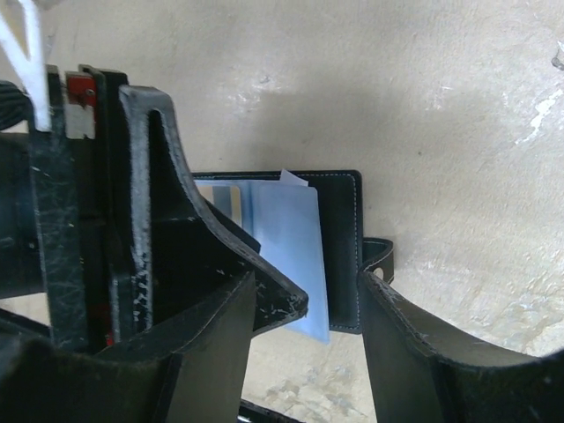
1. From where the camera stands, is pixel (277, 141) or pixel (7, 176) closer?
Pixel (7, 176)
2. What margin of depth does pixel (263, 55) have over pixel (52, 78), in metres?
0.120 m
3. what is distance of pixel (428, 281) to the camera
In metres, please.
0.219 m
